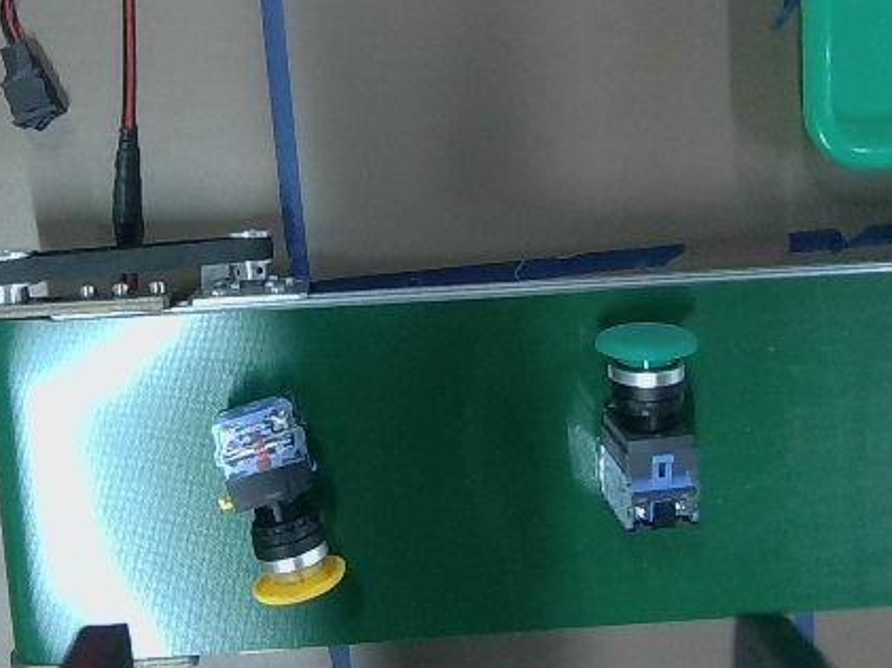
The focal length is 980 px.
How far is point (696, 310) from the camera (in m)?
0.406
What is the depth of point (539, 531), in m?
0.417
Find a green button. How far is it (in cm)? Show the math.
Pixel: (643, 346)
Endpoints: (596, 346), (696, 346)
Apparent span = 696 - 596 = 100 px
Actual span: about 3.9 cm
Depth = focal length * actual span / apparent span = 980 * 3.9 / 100 = 38.2 cm
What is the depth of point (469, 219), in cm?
47.2
